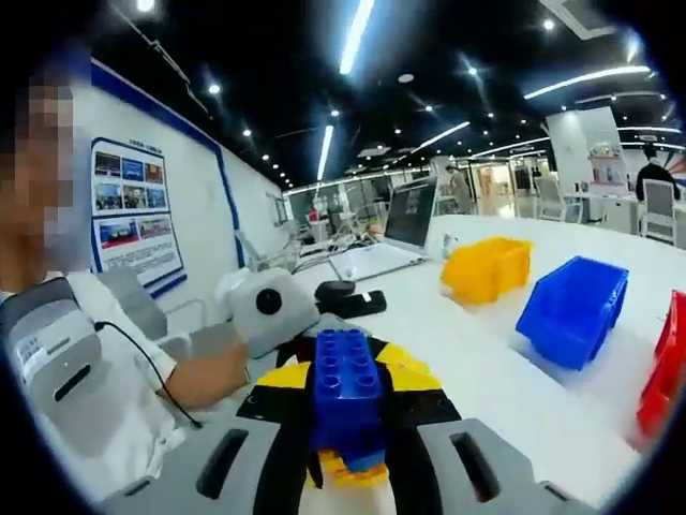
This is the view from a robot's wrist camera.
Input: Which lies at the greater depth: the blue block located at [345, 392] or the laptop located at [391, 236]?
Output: laptop
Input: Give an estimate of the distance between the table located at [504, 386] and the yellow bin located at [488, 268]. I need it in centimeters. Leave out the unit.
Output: 20.6
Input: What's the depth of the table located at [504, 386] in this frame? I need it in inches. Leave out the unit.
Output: 6.6
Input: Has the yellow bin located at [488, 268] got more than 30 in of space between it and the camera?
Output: No
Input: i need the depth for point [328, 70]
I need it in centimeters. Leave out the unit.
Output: 209.1
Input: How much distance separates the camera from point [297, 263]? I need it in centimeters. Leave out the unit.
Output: 103.3
